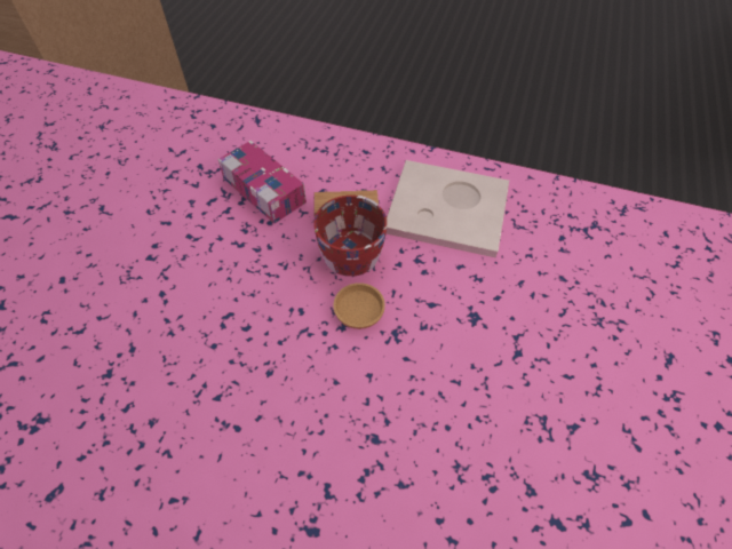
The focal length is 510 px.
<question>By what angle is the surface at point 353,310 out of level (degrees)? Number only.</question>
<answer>0</answer>
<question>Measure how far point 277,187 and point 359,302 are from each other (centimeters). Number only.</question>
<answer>17.4</answer>
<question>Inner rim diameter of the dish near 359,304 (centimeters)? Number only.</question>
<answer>4.9</answer>
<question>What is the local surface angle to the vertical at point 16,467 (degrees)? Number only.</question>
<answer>90</answer>
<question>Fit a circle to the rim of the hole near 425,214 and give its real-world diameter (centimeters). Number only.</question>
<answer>2.0</answer>
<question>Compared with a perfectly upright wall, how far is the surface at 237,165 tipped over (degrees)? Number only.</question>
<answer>89</answer>
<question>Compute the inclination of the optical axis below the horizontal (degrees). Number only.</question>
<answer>55</answer>
